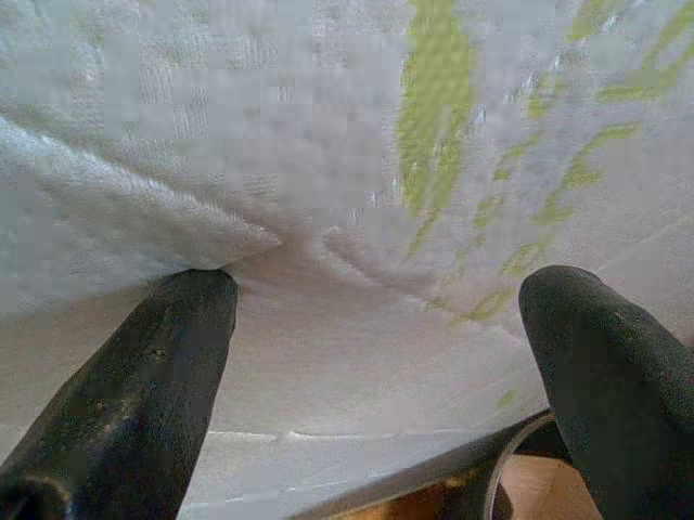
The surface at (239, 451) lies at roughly 19.7 cm from the camera.
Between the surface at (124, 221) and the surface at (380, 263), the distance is 5.8 cm.
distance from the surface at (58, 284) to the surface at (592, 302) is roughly 9.8 cm
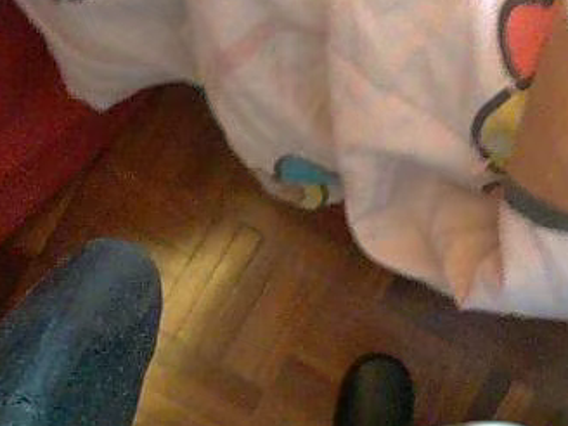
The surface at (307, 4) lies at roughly 25.4 cm from the camera.
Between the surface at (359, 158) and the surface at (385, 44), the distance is 6.5 cm.
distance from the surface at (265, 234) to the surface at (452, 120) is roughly 39.7 cm
